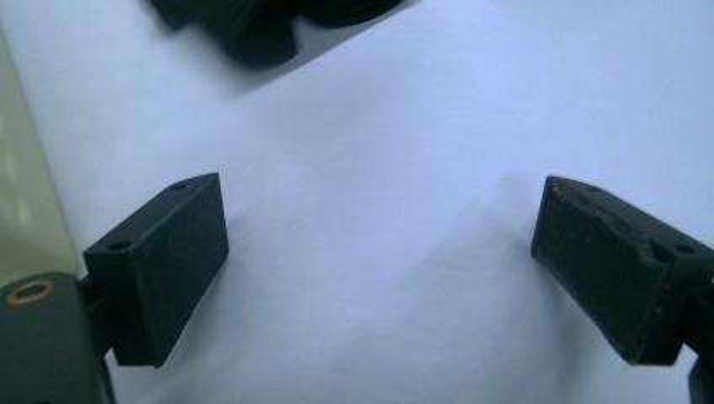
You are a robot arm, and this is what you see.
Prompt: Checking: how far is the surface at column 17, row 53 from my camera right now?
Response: 124 millimetres.

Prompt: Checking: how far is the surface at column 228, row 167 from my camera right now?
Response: 111 millimetres.

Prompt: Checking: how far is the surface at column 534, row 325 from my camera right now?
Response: 96 millimetres.

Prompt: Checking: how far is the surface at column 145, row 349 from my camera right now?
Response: 64 millimetres.

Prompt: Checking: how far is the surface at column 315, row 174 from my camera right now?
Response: 112 millimetres.

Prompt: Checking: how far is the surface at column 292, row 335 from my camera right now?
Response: 91 millimetres.

